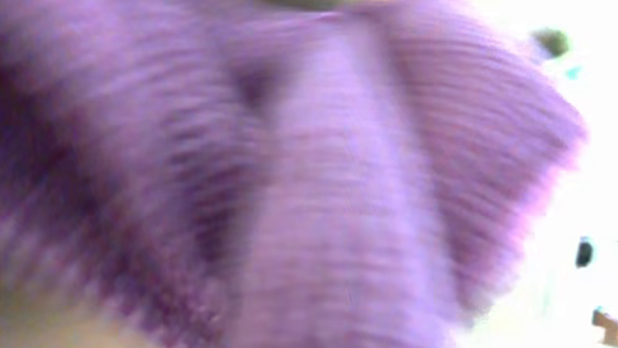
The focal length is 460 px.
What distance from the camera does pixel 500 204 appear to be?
9.4cm

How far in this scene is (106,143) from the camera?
0.089m

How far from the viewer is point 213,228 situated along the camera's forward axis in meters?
0.091

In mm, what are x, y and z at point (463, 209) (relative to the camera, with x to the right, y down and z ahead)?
(32, 7, 93)

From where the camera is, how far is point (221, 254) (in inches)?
3.55

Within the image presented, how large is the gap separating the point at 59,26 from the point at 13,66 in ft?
0.036

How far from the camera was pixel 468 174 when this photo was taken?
0.094 metres

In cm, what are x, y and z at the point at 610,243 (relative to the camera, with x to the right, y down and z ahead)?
(81.0, 18.4, 115.3)

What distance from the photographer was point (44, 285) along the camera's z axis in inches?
3.88

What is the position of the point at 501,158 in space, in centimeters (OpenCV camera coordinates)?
(4.1, -0.3, 9.5)

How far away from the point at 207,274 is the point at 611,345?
200.7 centimetres

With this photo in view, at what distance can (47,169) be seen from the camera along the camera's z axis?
91mm

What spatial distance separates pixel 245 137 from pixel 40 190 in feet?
0.133

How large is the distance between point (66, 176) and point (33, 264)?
21mm

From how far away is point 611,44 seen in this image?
0.634 meters

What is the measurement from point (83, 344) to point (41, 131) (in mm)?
53

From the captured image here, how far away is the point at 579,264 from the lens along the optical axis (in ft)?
3.927
